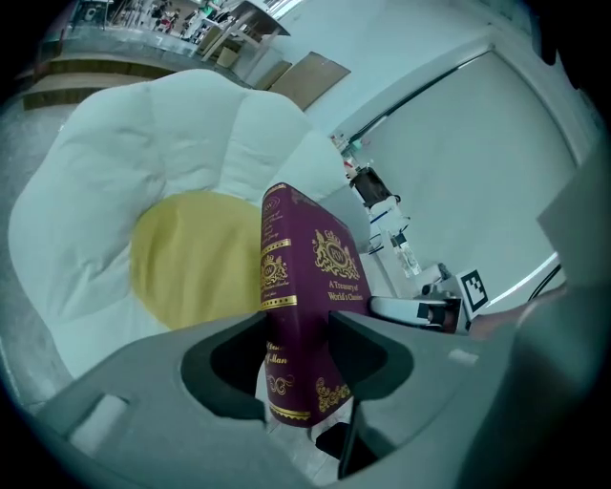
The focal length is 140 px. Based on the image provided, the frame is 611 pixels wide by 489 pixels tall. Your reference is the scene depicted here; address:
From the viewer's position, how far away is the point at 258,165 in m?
0.379

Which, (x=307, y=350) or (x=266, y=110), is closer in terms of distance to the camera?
(x=307, y=350)

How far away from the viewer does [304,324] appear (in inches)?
3.49

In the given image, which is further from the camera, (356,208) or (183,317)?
(356,208)

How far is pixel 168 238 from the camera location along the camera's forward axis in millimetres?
190

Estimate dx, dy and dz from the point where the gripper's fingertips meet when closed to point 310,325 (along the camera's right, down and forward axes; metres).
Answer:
(-0.003, 0.005, -0.018)

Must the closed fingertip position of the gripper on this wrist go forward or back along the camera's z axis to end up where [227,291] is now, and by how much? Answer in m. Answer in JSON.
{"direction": "forward", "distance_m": 0.130}

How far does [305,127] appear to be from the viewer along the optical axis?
1.338 ft

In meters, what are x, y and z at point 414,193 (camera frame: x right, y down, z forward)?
(0.858, -0.371, 0.916)

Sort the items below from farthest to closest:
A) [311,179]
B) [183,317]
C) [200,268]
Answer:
1. [311,179]
2. [200,268]
3. [183,317]

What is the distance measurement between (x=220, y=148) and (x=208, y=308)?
1.186 feet

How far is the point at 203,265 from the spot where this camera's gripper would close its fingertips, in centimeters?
21.5

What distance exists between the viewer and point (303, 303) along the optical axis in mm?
96

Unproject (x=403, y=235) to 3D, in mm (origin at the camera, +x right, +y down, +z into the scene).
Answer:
(794, -49, 1008)

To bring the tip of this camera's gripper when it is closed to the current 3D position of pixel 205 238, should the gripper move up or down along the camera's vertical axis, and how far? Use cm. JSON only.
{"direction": "up", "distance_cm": 6.0}

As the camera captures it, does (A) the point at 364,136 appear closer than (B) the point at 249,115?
No

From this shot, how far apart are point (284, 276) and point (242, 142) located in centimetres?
40.1

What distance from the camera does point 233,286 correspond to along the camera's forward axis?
252mm

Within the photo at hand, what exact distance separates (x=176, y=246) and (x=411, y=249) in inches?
52.46

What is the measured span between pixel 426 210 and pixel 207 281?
4.335ft

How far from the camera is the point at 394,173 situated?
3.198ft

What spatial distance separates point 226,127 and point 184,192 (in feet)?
0.635

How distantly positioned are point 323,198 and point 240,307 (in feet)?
1.347

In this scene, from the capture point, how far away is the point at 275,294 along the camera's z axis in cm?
9.8

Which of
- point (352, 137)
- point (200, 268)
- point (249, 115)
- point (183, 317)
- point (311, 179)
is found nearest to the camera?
point (183, 317)

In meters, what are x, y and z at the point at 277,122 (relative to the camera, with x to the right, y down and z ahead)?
(-0.076, -0.353, 0.353)

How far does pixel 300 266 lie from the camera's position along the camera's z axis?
10.6 cm
